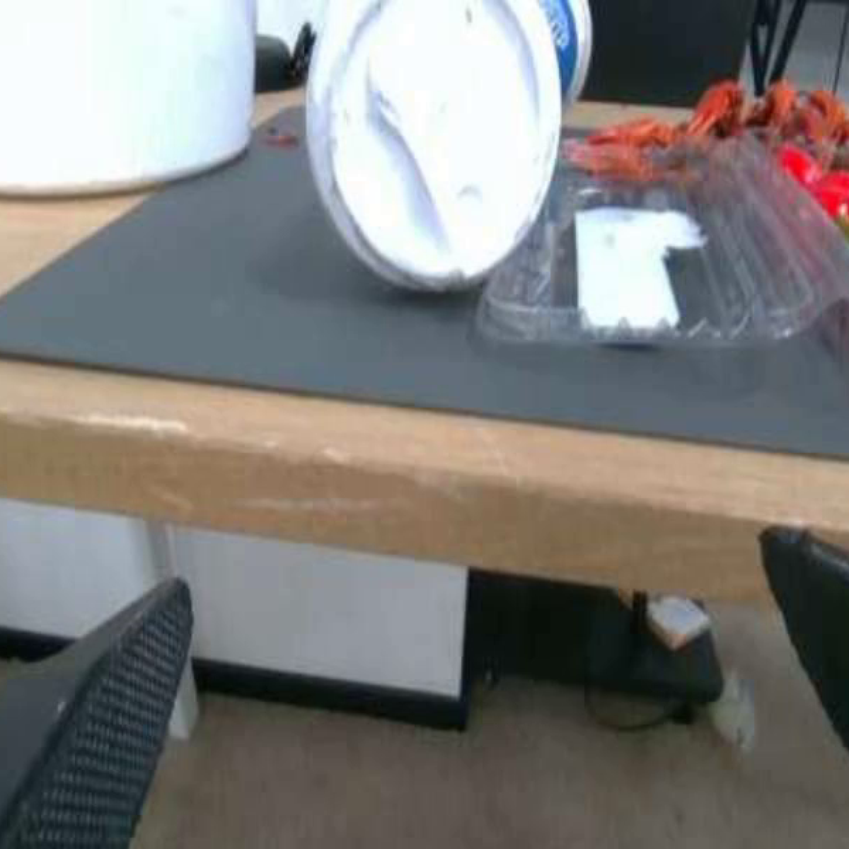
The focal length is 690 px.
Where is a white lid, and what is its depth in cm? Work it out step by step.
Position in the image: (436, 94)
Edges: (309, 144), (556, 144)
Size in the image = 556 - 309 = 247 px
Actual size ≈ 8.3 cm
Distance = focal length · actual size / size in the image = 690 · 8.3 / 247 = 23.2 cm
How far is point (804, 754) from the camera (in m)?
1.09
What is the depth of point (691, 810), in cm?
101.5
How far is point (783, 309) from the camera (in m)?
0.22
